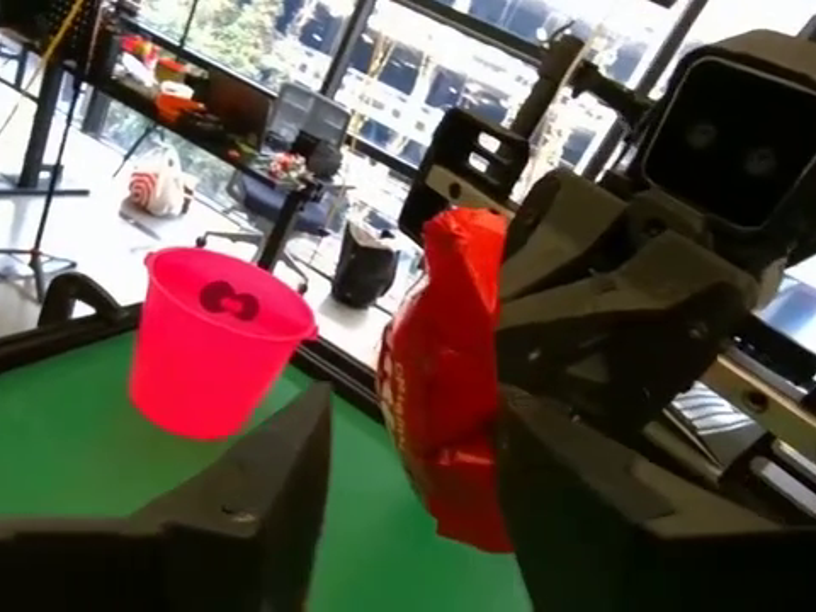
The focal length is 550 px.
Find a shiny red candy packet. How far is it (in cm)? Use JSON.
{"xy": [436, 359], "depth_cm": 10.9}
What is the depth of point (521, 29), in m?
3.164
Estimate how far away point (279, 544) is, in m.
0.068
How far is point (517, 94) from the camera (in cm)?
311.4
